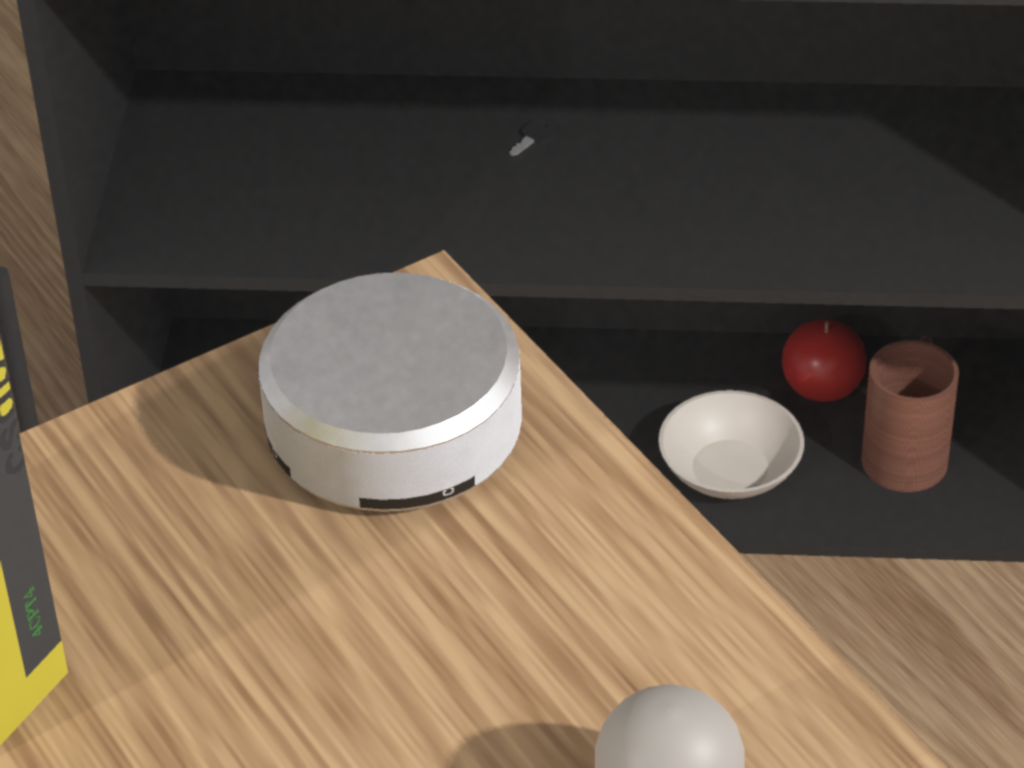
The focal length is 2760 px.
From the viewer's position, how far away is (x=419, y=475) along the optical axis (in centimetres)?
87.7

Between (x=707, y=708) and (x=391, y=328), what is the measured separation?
19.2 centimetres

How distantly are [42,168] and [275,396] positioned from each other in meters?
1.59

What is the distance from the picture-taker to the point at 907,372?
2.10m

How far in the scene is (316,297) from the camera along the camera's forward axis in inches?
36.07

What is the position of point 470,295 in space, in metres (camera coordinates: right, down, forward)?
(-0.014, -0.029, 0.915)

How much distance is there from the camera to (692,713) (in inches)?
30.48

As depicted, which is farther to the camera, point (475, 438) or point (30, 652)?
point (475, 438)

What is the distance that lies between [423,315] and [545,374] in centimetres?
5.4

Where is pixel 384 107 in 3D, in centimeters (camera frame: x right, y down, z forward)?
(-9.4, -20.5, 204.6)

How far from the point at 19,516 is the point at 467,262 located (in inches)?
44.81

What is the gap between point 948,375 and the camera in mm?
2071

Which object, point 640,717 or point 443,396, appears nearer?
point 640,717

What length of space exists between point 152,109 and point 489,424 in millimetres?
1217

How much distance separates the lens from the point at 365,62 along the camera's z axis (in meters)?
2.07

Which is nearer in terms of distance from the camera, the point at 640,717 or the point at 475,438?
the point at 640,717

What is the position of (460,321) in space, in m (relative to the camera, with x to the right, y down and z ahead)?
(-0.017, -0.020, 0.906)

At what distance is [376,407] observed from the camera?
87.7cm

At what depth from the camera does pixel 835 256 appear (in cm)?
191.2

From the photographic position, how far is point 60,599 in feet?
2.85

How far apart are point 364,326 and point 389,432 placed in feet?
0.17
